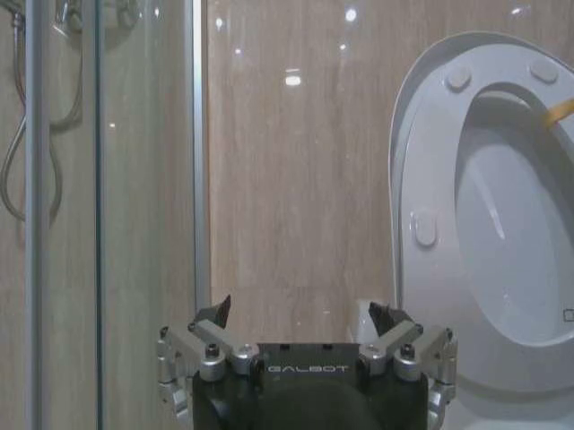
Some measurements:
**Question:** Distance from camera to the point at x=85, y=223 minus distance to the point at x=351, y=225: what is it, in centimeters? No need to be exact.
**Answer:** -39 centimetres

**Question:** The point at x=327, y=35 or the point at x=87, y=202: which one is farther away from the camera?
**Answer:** the point at x=327, y=35

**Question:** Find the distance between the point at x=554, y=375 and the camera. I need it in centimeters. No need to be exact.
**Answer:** 41 centimetres

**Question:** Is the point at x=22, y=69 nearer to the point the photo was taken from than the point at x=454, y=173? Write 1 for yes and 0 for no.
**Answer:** 0

